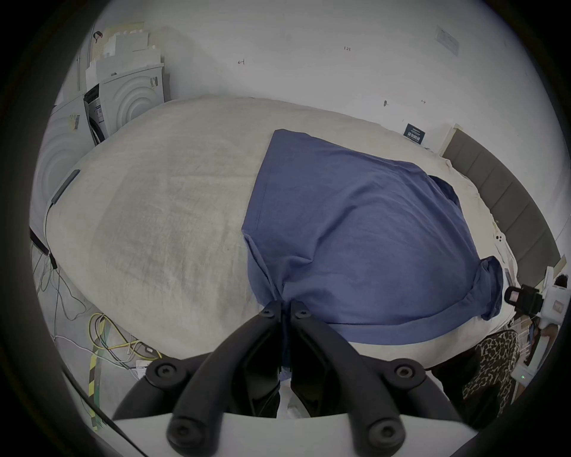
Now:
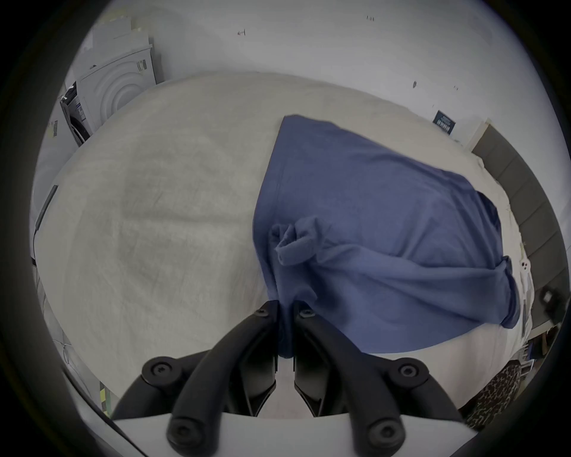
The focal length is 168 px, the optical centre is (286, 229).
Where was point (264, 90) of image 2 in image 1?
[260, 111]
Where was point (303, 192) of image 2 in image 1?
[285, 165]
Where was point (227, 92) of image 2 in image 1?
[233, 111]
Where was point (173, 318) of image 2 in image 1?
[208, 216]
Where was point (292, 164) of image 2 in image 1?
[279, 153]
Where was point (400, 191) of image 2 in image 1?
[350, 168]
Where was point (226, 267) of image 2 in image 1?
[243, 192]
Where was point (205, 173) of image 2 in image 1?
[227, 155]
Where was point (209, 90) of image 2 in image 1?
[218, 109]
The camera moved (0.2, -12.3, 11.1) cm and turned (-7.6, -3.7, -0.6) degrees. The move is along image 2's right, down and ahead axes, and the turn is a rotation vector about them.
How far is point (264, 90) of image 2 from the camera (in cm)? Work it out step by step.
Match in image 1: (260, 111)
Lens distortion: too large to triangulate
Depth ≈ 37.3 cm
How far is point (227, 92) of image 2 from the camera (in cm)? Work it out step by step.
Match in image 1: (233, 111)
Lens distortion: too large to triangulate
Depth ≈ 35.6 cm
